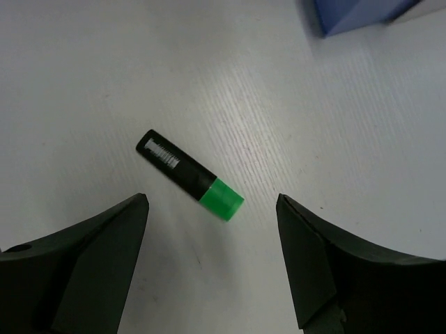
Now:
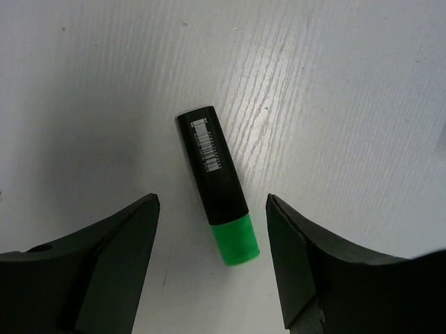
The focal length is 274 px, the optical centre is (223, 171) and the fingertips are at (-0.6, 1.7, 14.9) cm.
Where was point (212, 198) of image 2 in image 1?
[187, 183]
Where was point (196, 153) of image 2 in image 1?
[159, 161]
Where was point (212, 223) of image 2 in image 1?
[198, 199]
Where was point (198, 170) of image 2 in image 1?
[167, 171]
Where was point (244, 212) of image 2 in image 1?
[213, 180]
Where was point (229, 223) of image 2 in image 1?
[207, 192]
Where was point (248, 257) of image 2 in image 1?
[234, 208]
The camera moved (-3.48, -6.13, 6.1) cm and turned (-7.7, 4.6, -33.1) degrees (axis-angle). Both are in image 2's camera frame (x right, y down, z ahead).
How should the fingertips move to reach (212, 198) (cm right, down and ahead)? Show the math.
In image 1: (187, 183)
Lens distortion: small
With the camera's turn undone = (187, 183) rotated by (7.7, -4.6, 33.1) degrees = (175, 120)
Disparity in y = 120 - 198 = -78 px
Pixels from centre = 120 - 171 = -51 px
Depth = (focal length * move down - pixels from centre * move ahead) / disparity = (274 * (-6.13) - (-51) * 6.1) / (-78) = (-1679.62 - (-311.1)) / (-78) = -1368.52 / (-78) = 17.5 cm
Right of the camera = (x - centre x) * depth / focal length = (212 - 223) * 17.5 / 274 = -0.7 cm
Down from the camera = (y - centre y) * depth / focal length = (198 - 171) * 17.5 / 274 = 1.7 cm
From the fingertips = (right, down, depth) - fingertips = (-0.7, 1.7, 17.5) - (-0.6, 1.7, 14.9) = (-0.1, 0.0, 2.6) cm
Between the fingers? no
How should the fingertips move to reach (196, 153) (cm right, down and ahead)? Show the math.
In image 1: (159, 161)
Lens distortion: small
With the camera's turn undone = (159, 161) rotated by (7.7, -4.6, 33.1) degrees = (162, 84)
Disparity in y = 84 - 153 = -69 px
Pixels from centre = 84 - 171 = -87 px
Depth = (focal length * move down - pixels from centre * move ahead) / disparity = (274 * (-6.13) - (-87) * 6.1) / (-69) = (-1679.62 - (-530.7)) / (-69) = -1148.92 / (-69) = 16.7 cm
Right of the camera = (x - centre x) * depth / focal length = (196 - 223) * 16.7 / 274 = -1.6 cm
Down from the camera = (y - centre y) * depth / focal length = (153 - 171) * 16.7 / 274 = -1.1 cm
From the fingertips = (right, down, depth) - fingertips = (-1.6, -1.1, 16.7) - (-0.6, 1.7, 14.9) = (-1.0, -2.8, 1.8) cm
Between the fingers? no
